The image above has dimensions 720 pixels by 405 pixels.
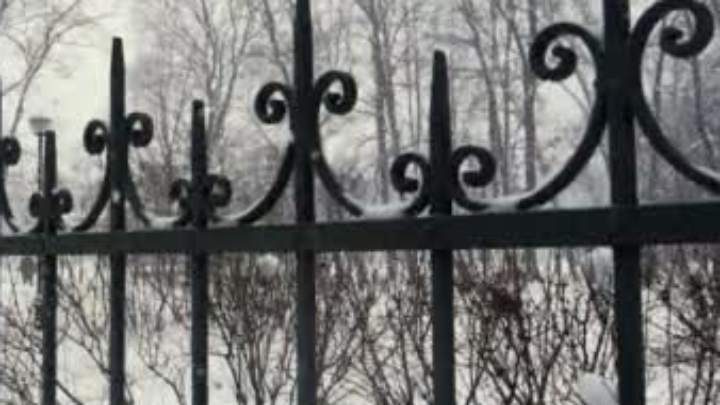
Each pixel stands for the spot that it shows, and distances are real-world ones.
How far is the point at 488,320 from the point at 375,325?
2166mm

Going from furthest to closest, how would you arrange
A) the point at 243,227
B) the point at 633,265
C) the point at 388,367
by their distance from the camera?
1. the point at 388,367
2. the point at 243,227
3. the point at 633,265

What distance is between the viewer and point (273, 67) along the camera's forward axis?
71.0 feet

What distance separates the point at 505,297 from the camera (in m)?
4.15

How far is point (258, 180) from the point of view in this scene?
13232mm

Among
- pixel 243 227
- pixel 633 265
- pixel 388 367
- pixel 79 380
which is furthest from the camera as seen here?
pixel 79 380

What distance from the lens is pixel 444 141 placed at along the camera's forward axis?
114 cm

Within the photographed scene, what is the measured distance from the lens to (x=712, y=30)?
939mm

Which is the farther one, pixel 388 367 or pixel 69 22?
pixel 69 22

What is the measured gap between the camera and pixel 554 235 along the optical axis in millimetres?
1048

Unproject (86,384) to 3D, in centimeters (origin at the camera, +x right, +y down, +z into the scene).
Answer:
(-312, 209, 994)

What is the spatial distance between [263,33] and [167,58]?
9.41 feet

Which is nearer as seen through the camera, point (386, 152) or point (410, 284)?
point (410, 284)

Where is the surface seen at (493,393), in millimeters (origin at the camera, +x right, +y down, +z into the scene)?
(823, 1197, 5777)

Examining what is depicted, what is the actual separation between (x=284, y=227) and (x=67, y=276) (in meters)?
7.07

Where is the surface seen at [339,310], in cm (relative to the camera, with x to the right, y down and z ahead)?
(-14, 70, 585)

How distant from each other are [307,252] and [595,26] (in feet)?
1.68

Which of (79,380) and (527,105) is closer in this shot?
(79,380)

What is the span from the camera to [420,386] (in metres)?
5.78

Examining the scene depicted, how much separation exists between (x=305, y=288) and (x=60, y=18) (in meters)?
23.7

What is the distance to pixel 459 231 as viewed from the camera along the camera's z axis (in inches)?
43.9

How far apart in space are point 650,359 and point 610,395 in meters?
1.94

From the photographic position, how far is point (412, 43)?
70.0 feet
